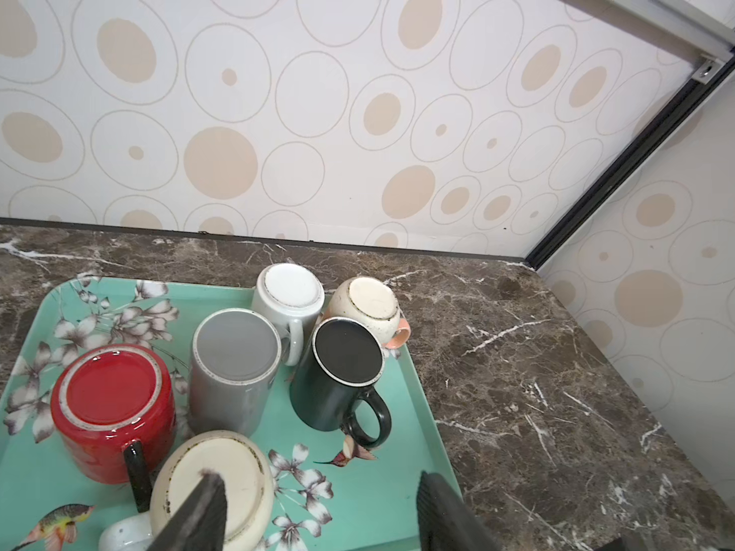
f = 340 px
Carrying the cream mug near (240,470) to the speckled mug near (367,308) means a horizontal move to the right in the frame.
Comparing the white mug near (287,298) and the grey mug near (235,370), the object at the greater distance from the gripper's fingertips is the white mug.
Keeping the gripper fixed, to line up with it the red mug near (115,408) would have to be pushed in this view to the right.
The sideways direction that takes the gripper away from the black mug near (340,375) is left.
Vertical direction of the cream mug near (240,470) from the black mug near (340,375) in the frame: down
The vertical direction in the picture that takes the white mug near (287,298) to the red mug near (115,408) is down.
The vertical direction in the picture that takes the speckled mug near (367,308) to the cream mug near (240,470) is down.
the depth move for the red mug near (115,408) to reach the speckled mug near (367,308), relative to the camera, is farther
